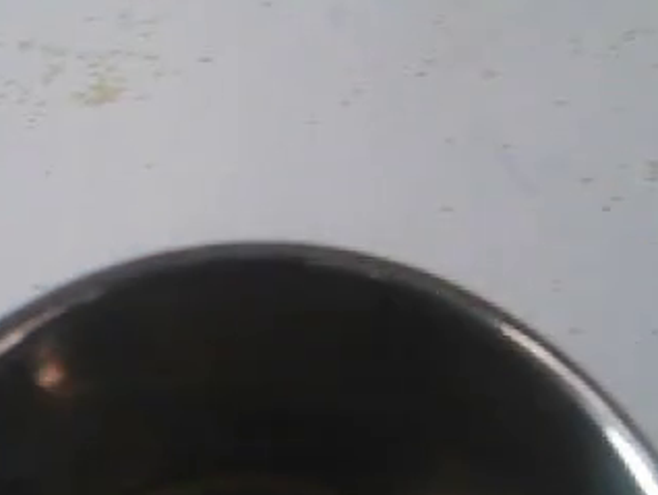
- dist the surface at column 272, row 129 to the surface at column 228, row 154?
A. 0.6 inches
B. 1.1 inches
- A
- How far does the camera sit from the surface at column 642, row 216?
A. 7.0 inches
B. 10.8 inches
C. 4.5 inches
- B
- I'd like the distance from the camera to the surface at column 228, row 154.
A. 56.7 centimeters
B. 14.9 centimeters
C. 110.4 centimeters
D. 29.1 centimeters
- D
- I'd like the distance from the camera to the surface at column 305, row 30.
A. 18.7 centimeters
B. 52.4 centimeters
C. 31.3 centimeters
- C
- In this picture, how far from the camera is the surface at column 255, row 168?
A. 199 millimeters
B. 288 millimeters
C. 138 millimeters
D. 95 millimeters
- B
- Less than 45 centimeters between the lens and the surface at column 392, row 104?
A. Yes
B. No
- A
